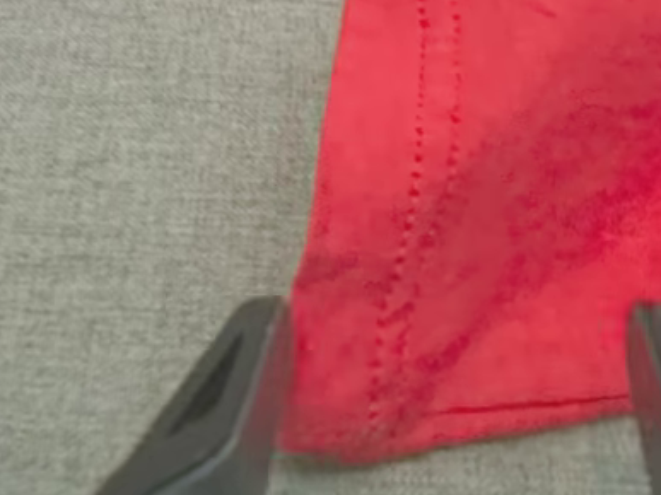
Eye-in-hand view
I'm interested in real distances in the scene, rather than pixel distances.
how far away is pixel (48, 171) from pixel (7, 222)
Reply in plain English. Close to 1.1cm.
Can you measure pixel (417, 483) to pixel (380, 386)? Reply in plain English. Approximately 1.7cm.
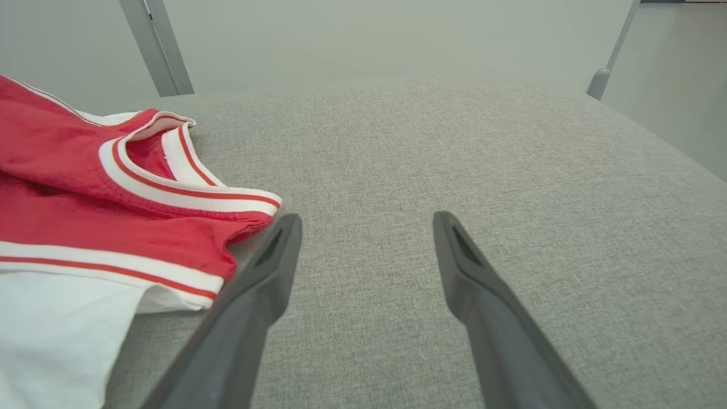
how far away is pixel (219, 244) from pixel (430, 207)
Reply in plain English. Close to 13.4cm.
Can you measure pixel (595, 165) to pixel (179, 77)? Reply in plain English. Approximately 72.9cm.
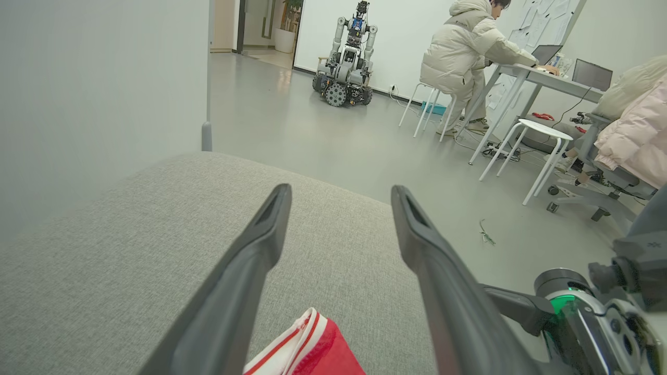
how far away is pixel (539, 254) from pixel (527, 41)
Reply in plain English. Close to 266.0cm.
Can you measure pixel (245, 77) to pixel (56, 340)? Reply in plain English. Approximately 301.5cm.
